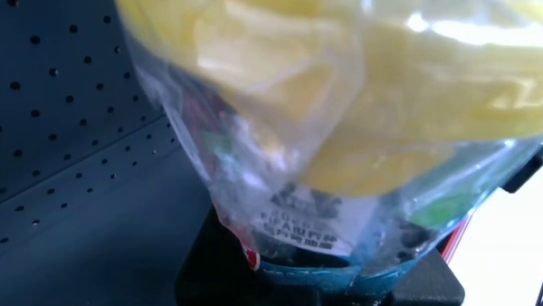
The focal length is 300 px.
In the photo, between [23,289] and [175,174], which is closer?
[23,289]

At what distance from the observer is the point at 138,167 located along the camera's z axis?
32.1 centimetres

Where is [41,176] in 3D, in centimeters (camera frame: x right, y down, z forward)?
(-19.3, 1.9, 24.9)

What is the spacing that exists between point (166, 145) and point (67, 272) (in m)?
0.152

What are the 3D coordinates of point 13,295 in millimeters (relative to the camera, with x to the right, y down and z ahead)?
(-219, 121, 249)

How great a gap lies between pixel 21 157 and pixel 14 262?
4.07 inches

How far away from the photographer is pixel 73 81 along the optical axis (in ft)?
0.752

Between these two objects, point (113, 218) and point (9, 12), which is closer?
point (9, 12)

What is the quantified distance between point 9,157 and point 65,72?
3.03 inches

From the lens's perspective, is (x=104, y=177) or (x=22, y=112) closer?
(x=22, y=112)

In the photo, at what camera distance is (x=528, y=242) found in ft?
1.440

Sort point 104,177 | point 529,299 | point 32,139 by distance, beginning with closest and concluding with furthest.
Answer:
point 32,139 < point 104,177 < point 529,299

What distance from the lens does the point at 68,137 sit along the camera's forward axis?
24.9 cm

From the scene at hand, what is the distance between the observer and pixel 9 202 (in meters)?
0.240

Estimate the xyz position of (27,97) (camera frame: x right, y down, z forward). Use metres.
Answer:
(-0.173, -0.039, 0.212)

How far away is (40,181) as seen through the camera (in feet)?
0.820

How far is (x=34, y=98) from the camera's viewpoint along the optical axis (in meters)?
0.216

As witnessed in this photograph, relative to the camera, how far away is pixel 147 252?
28.7 cm

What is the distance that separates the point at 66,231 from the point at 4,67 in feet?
0.518

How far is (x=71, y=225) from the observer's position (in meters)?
0.284

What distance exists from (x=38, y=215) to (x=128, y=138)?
0.101 meters

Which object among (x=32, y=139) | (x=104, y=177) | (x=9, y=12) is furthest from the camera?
(x=104, y=177)

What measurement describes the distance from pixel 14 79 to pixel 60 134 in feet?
0.177
